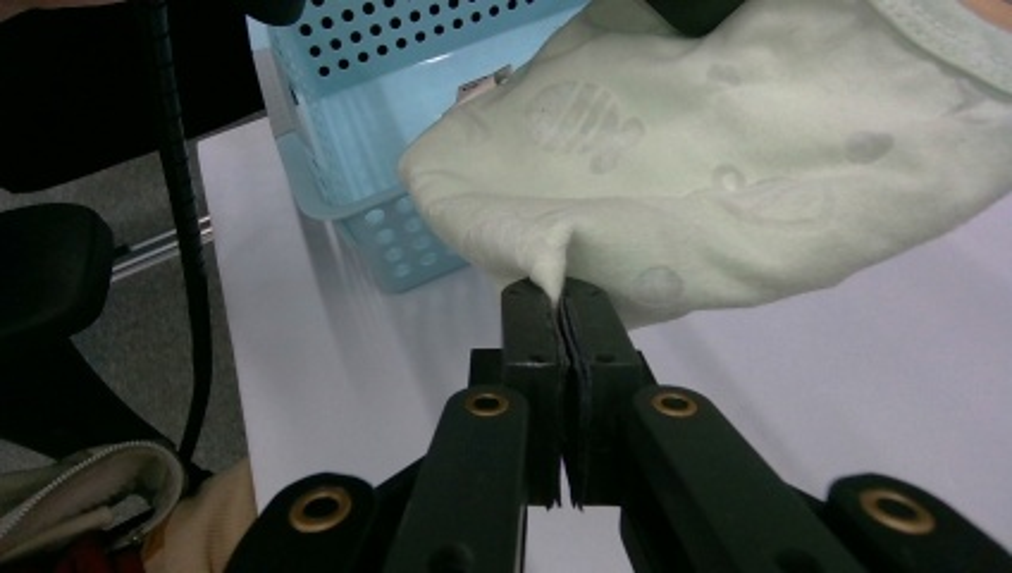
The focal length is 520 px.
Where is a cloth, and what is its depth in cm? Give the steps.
Position in the image: (741, 153)
Edges: (706, 37), (706, 309)
Apparent size = 309 - 37 = 272 px
Physical size ≈ 5.7 cm
Depth = focal length × physical size / apparent size = 520 × 5.7 / 272 = 10.9 cm
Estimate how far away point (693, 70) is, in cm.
10.9
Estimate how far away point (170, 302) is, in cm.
113.6
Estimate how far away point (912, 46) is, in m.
0.090
